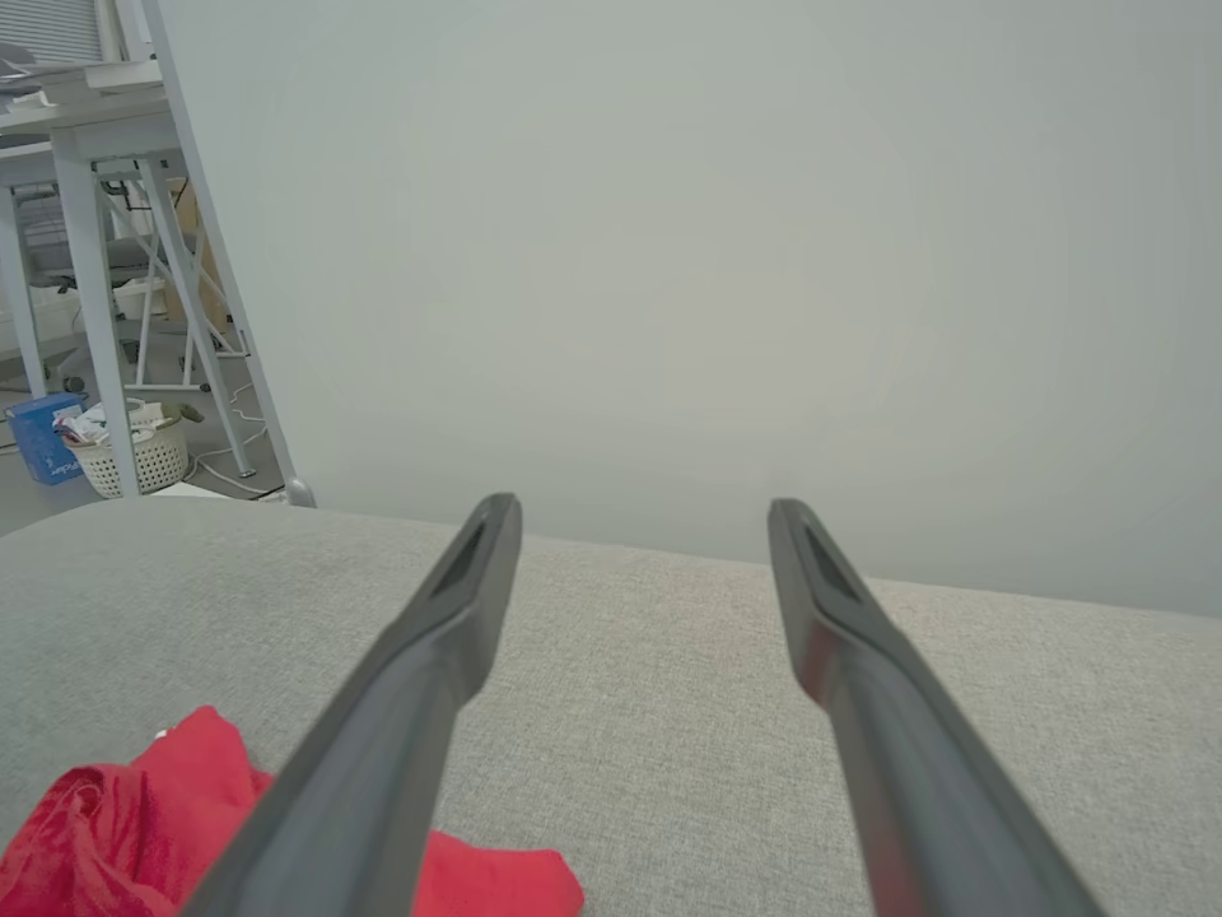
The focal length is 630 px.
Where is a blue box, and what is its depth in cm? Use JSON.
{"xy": [49, 460], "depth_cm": 159.5}
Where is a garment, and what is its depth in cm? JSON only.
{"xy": [129, 829], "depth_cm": 22.4}
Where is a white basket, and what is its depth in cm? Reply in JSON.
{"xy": [162, 450], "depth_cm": 148.2}
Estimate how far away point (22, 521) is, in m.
1.443
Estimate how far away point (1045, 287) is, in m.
0.475
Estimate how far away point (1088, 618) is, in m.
0.384
